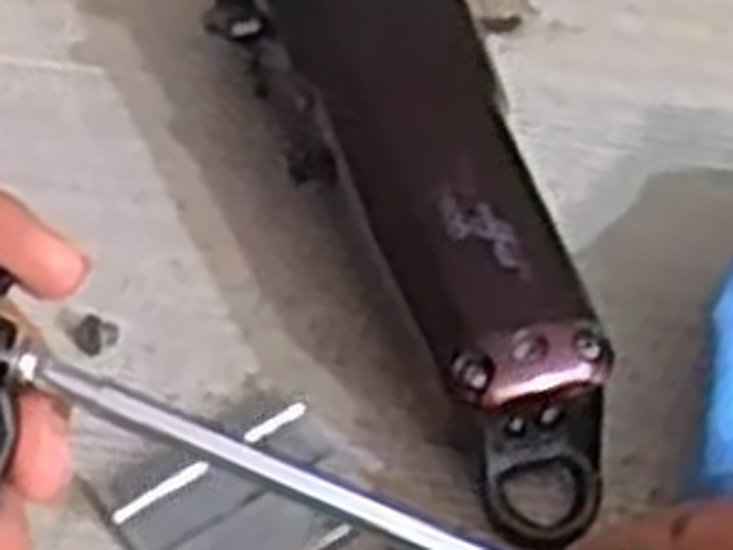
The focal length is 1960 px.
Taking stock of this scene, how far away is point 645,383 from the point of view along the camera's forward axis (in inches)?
16.44

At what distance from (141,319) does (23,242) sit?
76 mm

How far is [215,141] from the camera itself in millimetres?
452

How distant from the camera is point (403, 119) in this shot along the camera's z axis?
0.405 meters

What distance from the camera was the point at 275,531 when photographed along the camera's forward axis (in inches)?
15.15

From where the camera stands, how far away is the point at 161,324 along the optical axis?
0.422 metres

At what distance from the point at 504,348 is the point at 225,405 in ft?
0.213

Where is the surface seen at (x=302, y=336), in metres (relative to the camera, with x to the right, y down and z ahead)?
(-0.014, 0.013, 0.420)

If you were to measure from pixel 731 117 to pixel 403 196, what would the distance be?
10.6 centimetres

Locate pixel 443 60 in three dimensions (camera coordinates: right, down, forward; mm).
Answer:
(16, -45, 409)

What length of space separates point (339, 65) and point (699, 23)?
0.368ft

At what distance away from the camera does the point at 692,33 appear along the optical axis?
48.4 cm

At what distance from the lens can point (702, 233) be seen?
0.443 m

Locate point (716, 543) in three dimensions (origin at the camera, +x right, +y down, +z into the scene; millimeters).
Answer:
(58, 45, 326)

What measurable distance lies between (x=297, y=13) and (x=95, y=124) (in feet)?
0.201

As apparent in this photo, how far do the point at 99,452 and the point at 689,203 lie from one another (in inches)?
5.80

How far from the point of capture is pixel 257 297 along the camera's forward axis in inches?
16.81

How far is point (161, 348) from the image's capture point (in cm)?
41.7
